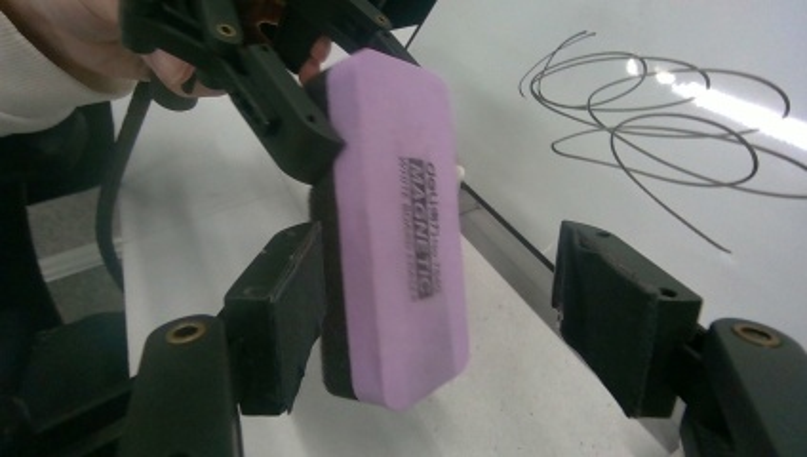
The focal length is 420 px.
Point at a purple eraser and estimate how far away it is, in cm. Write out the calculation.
Location: (387, 98)
Edges: (386, 56), (414, 401)
Size in pixels = sqrt((414 - 386)^2 + (401 - 56)^2) = 346 px
Actual size: about 10.8 cm
Depth = focal length * actual size / size in pixels = 420 * 10.8 / 346 = 13.1 cm
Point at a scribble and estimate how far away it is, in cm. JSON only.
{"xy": [630, 128], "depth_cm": 18.7}
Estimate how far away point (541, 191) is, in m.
0.212
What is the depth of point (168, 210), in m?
0.277
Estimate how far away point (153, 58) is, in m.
0.154
